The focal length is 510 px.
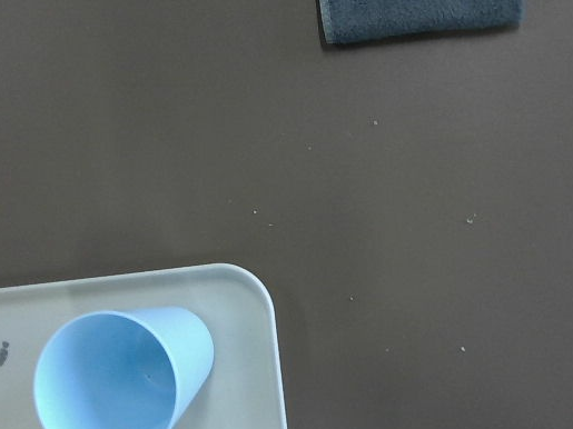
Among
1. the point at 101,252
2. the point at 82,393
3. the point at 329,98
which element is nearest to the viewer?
the point at 82,393

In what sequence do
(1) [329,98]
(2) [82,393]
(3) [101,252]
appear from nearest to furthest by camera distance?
(2) [82,393]
(1) [329,98]
(3) [101,252]

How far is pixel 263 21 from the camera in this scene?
0.340 meters

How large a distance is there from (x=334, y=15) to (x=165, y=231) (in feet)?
0.584

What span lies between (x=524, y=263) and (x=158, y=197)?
23.7 cm

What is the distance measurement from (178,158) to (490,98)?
0.670ft

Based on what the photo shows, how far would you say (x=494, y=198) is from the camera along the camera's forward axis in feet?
1.007

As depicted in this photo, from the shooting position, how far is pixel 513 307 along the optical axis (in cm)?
30.3

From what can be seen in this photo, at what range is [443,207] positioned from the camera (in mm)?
313

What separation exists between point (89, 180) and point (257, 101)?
129 millimetres

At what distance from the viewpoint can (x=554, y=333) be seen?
11.74 inches

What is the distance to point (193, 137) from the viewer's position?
13.67 inches

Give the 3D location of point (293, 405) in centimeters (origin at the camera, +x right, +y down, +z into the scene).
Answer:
(0.4, 12.0, 32.8)

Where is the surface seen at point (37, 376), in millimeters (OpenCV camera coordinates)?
(-125, 82, 268)

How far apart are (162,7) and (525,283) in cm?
29.7

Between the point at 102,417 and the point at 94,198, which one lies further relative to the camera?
the point at 94,198

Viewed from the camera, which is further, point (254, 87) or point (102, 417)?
point (254, 87)

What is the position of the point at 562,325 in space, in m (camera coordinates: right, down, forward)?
(0.163, 0.066, 0.297)

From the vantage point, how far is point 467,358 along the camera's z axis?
0.308 metres

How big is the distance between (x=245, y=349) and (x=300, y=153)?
130mm

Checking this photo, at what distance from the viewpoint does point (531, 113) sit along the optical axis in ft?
0.998

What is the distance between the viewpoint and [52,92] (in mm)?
369

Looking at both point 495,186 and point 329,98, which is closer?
point 495,186
